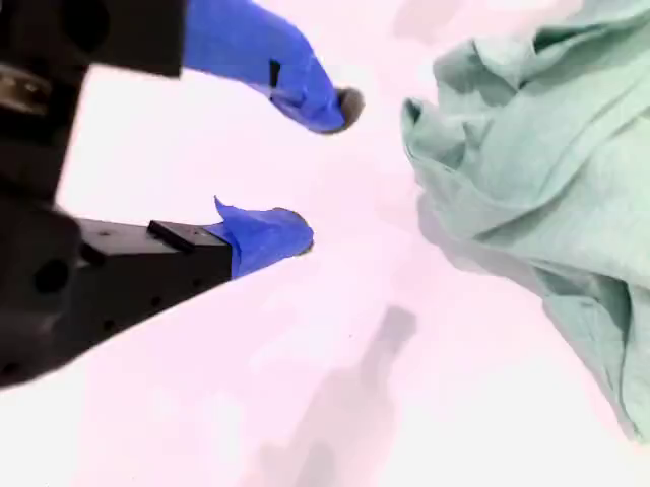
How far back from the lens is pixel <571, 353>?
a) 0.160 m
b) 1.019 m
c) 0.296 m
d) 0.550 m
a
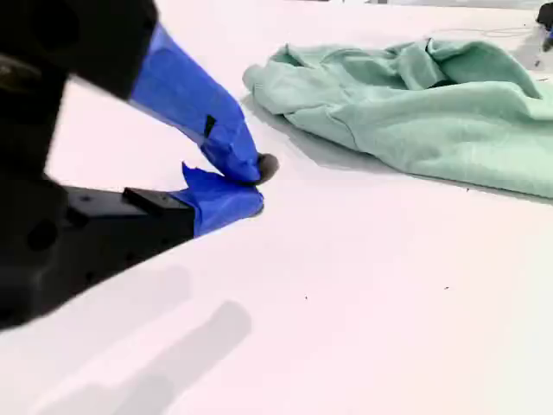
How far back from the lens is pixel <414, 152>?
a) 0.206 m
b) 0.119 m
a
